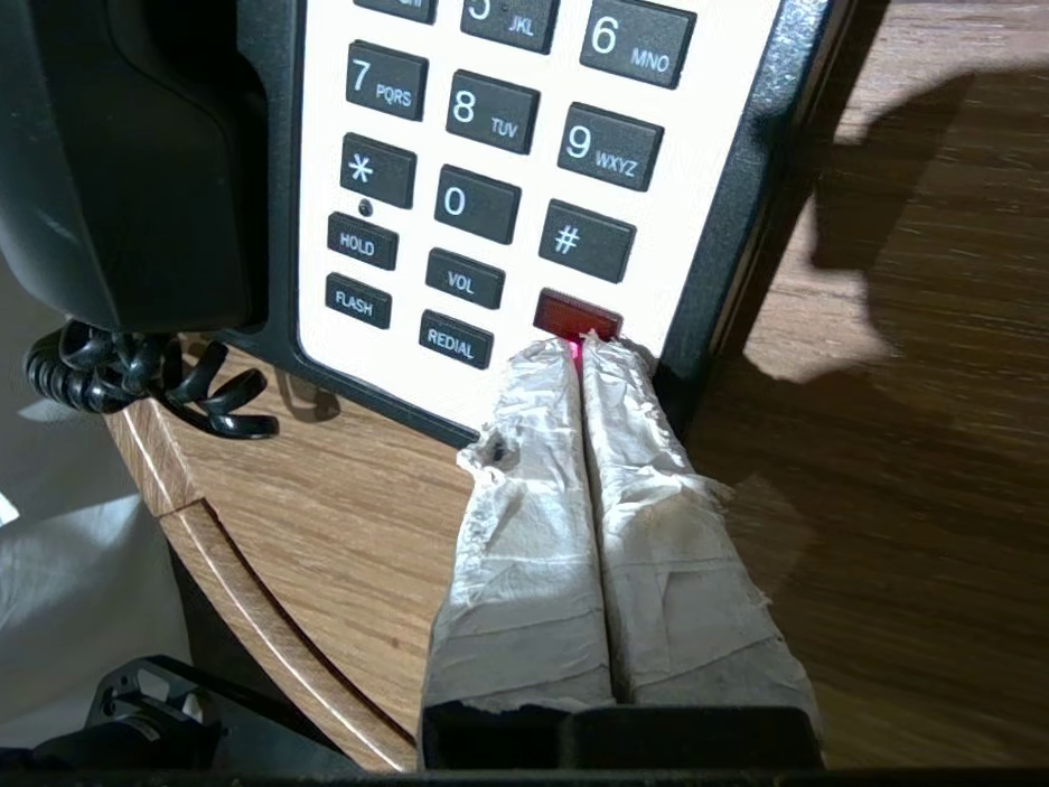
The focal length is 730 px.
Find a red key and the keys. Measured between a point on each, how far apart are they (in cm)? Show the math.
Red key: pixel (575, 314), depth: about 12.1 cm
Keys: pixel (478, 205), depth: about 11.9 cm
Gap across the image: about 2.4 cm
Depth gap = 12.1 - 11.9 = 0.2 cm
Distance = sqrt(gap across the image^2 + depth gap^2) = sqrt(2.4^2 + 0.2^2) = 2.4 cm
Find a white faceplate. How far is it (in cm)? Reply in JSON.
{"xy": [687, 225], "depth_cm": 10.7}
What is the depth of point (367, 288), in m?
0.137
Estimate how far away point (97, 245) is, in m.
0.127
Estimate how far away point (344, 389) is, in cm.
15.1
